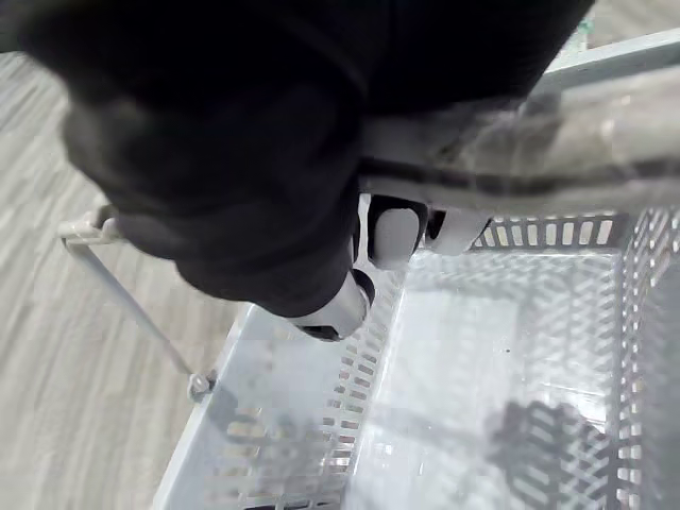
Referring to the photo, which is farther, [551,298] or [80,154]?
[551,298]

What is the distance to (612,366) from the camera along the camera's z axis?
27.6 centimetres

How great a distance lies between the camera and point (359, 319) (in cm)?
9.6

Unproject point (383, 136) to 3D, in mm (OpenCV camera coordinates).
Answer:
(12, -30, 74)

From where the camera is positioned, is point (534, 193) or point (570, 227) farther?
point (570, 227)

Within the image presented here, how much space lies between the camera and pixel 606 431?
25.9cm

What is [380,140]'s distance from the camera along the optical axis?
0.07m

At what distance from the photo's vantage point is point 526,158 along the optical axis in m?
0.06

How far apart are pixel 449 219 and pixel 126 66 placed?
0.08 meters

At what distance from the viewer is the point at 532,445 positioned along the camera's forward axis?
278 millimetres

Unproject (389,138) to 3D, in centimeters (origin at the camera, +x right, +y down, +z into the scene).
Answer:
(1.3, -3.0, 7.4)

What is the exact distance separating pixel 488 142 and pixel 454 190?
12 mm

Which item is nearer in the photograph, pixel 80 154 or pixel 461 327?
pixel 80 154

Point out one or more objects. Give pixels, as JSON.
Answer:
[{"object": "pale grey mesh basket", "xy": [320, 426]}]

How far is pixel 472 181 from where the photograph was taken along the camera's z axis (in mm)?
70

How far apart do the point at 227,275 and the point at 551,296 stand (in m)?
0.35

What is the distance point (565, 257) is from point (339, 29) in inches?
14.75

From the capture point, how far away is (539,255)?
13.62 inches
